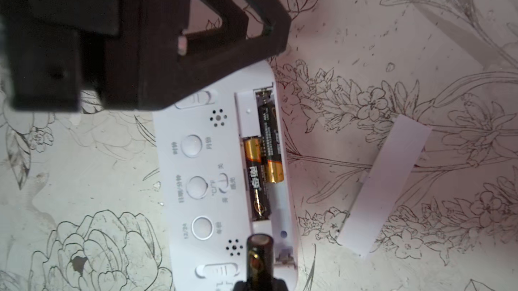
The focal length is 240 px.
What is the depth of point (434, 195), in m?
0.170
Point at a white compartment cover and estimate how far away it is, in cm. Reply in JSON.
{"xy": [387, 184], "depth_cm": 17.2}
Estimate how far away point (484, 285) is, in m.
0.167
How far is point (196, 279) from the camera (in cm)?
14.4
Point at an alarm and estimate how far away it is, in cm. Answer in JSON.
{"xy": [218, 154], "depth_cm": 14.1}
